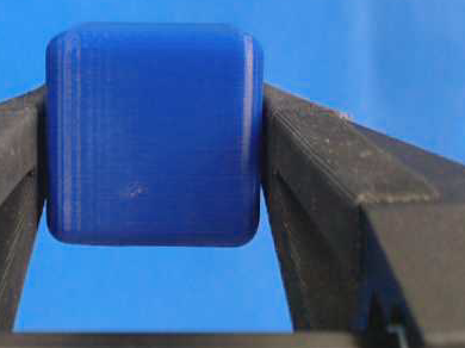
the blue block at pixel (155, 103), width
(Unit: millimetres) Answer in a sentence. The true width of the blue block at pixel (155, 103) is 38 mm.
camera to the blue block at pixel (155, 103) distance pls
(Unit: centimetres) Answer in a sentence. Seen from the camera, the blue block at pixel (155, 103) lies at a depth of 13.5 cm.
